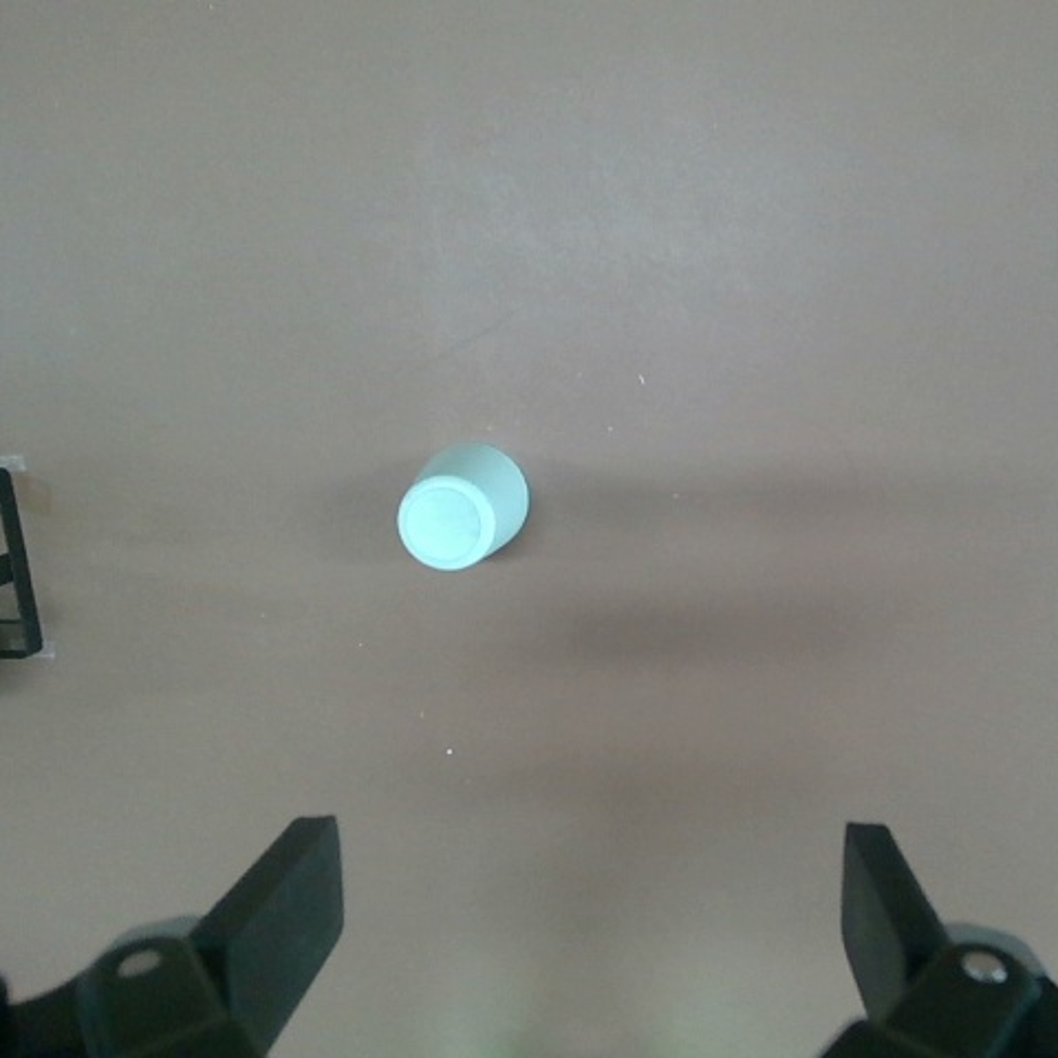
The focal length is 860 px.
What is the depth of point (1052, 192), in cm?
53.0
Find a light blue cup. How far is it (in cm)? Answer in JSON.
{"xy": [463, 508], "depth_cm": 48.5}
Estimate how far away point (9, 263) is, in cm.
53.8
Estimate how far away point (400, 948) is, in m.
0.650
